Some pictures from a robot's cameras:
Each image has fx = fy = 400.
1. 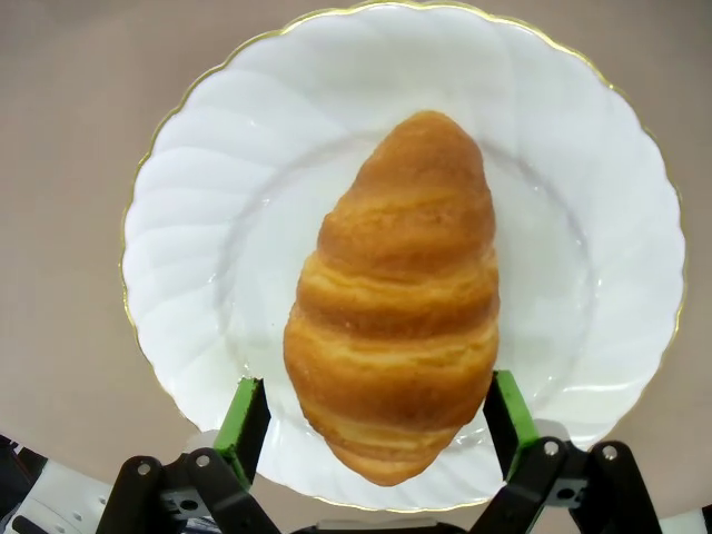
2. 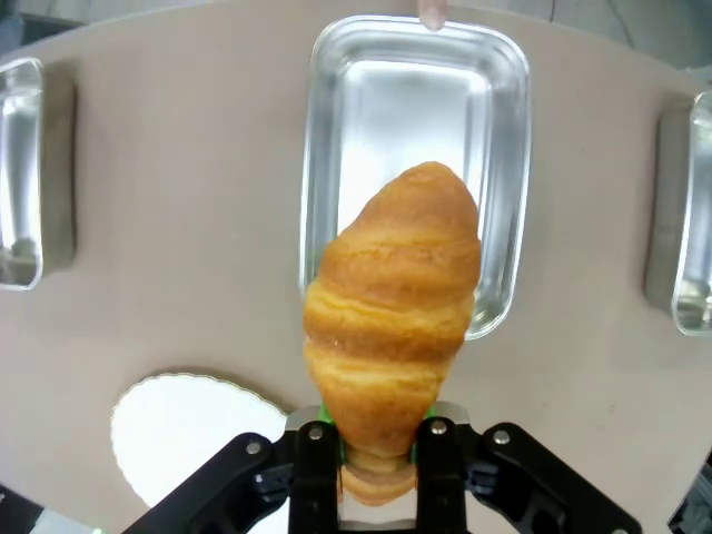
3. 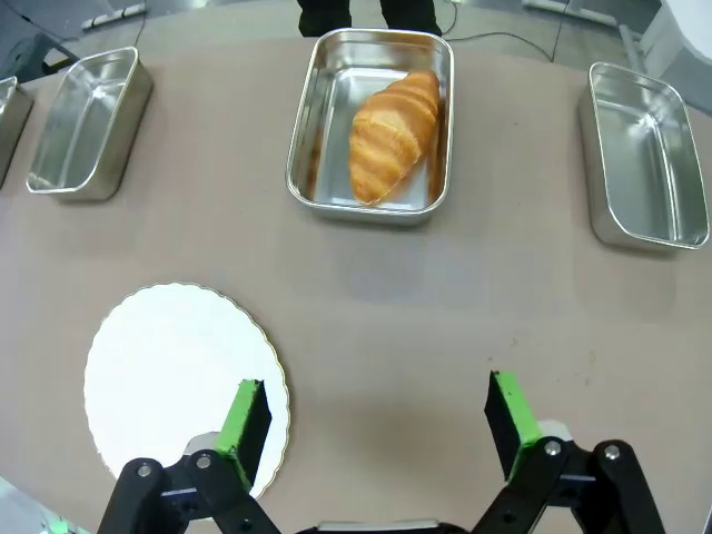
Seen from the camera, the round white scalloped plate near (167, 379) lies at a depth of 335 mm.
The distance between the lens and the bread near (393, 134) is 317 mm.
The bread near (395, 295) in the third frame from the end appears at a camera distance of 104 mm.
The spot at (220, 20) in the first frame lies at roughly 110 mm from the camera.
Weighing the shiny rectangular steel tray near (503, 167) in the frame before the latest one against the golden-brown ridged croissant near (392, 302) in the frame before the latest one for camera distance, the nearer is the golden-brown ridged croissant.
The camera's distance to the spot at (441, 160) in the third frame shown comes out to 323 mm.
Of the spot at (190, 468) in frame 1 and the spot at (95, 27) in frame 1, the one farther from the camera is the spot at (95, 27) in frame 1.
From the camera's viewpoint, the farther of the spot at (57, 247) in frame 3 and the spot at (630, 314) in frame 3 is the spot at (57, 247) in frame 3.
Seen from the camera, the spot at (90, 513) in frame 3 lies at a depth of 323 mm.
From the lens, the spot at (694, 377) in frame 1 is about 152 mm away.
